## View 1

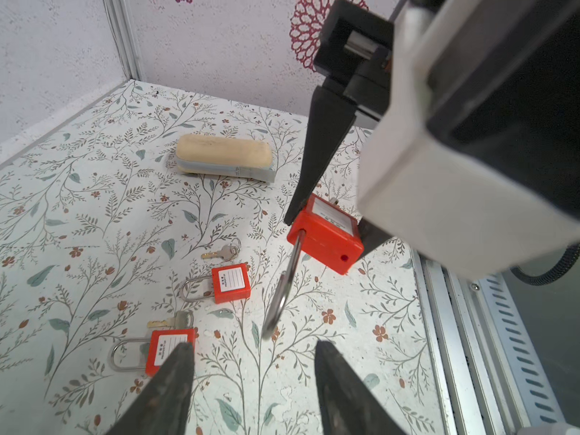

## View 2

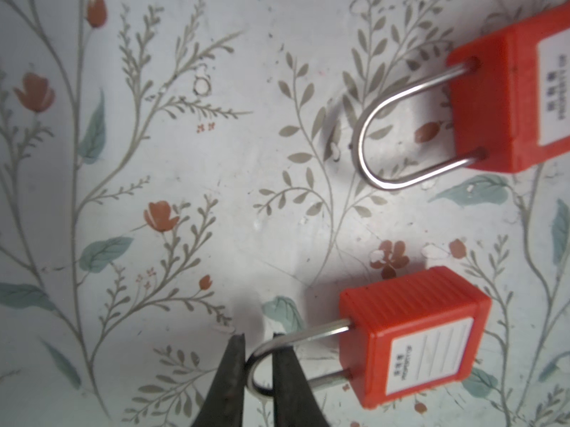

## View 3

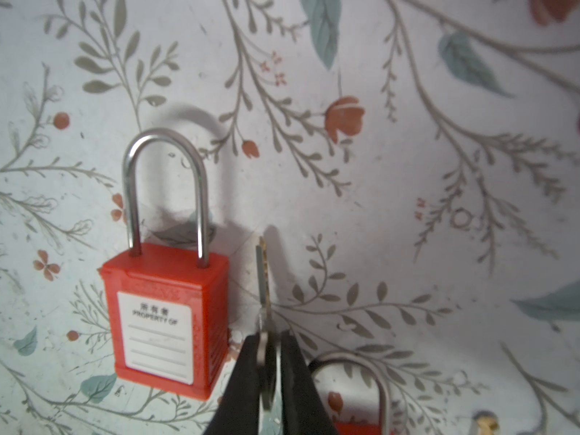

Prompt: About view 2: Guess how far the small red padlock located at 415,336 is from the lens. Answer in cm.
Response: The distance between the lens and the small red padlock located at 415,336 is 8.4 centimeters.

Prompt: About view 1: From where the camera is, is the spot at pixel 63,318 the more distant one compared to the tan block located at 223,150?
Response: No.

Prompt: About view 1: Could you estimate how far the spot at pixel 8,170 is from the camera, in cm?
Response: The spot at pixel 8,170 sits 35.6 centimeters from the camera.

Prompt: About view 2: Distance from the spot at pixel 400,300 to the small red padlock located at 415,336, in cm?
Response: The 3D distance between the small red padlock located at 415,336 and the spot at pixel 400,300 comes to 1.1 centimeters.

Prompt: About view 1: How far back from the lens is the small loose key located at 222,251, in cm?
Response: From where the picture was taken, the small loose key located at 222,251 is about 34.2 centimeters away.

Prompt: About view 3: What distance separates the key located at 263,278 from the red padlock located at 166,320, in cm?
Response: distance from the key located at 263,278 to the red padlock located at 166,320 is roughly 3.5 centimeters

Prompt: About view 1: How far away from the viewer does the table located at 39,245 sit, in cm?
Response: Seen from the camera, the table located at 39,245 lies at a depth of 29.1 centimeters.

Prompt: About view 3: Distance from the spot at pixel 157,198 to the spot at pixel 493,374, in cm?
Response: Going straight from the spot at pixel 493,374 to the spot at pixel 157,198 covers 13.3 centimeters.

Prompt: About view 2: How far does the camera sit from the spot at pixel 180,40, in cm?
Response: The camera sees the spot at pixel 180,40 at a depth of 7.2 centimeters.

